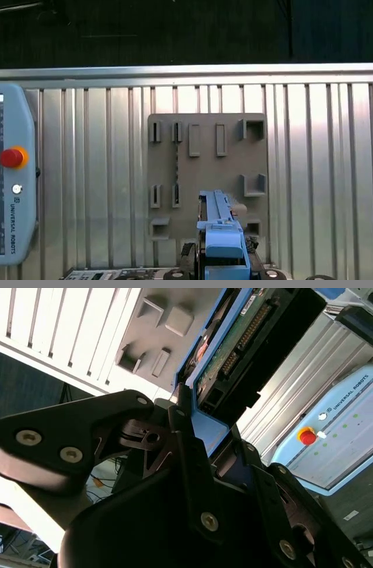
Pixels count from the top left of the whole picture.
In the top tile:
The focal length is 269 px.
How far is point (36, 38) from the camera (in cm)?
128.4
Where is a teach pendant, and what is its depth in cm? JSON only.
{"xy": [7, 174], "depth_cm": 42.4}
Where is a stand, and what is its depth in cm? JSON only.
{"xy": [209, 161], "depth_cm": 46.4}
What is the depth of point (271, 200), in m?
0.476
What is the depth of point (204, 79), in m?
0.476
